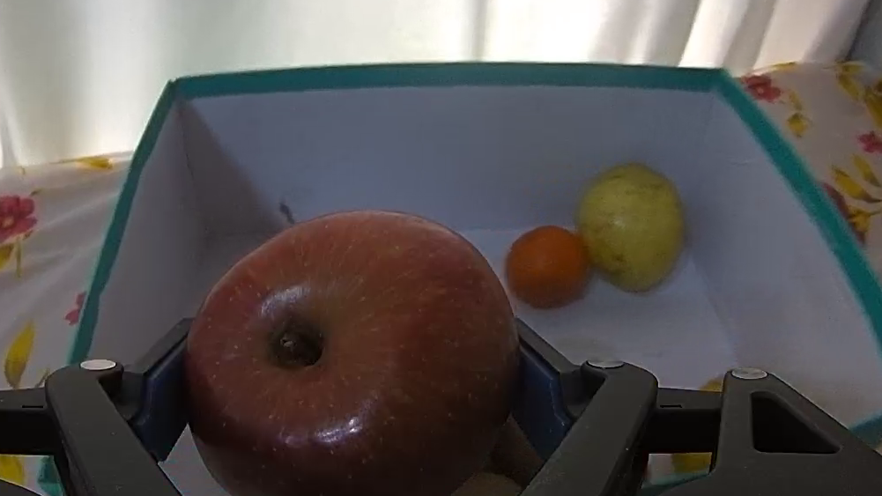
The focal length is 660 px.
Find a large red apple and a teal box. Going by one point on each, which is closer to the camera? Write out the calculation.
Large red apple: at (351, 404), depth ≈ 9.9 cm
Teal box: at (870, 289), depth ≈ 18.9 cm
Depths: 9.9 < 18.9
Answer: large red apple
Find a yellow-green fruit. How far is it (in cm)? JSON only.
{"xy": [630, 225], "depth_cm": 30.2}
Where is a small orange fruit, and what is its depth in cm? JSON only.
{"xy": [546, 264], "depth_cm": 30.5}
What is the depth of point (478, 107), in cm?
31.4
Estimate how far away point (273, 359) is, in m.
0.111
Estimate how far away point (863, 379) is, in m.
0.185
